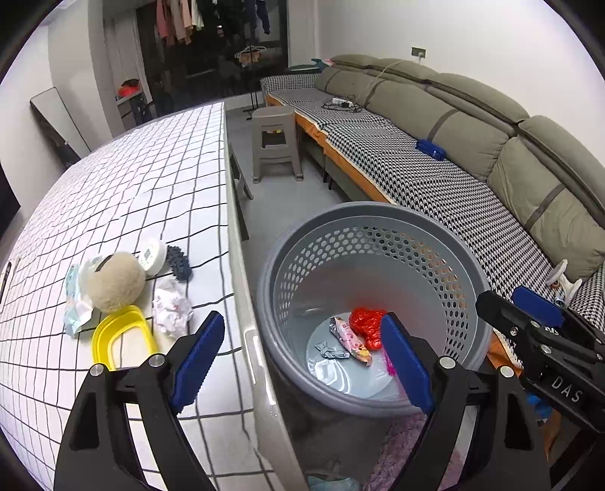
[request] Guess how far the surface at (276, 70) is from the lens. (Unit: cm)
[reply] about 274.4 cm
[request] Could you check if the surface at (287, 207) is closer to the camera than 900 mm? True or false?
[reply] false
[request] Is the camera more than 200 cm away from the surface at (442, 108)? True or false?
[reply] false
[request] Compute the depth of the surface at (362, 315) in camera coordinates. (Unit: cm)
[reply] about 42.8 cm
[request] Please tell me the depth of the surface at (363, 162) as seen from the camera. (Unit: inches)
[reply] about 37.5 in
